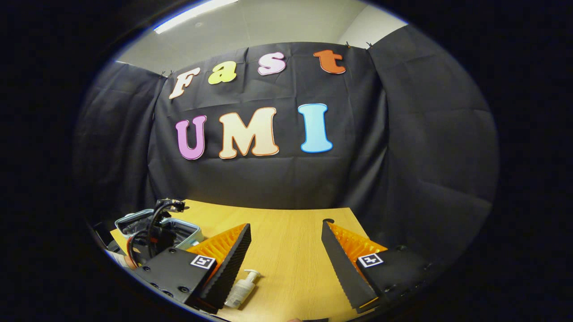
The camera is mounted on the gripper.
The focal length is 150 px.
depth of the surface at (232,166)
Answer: 81.7 centimetres
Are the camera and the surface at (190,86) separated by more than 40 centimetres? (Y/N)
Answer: Y
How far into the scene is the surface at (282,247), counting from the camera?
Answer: 44.1 centimetres
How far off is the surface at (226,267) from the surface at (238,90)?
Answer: 98.8 centimetres
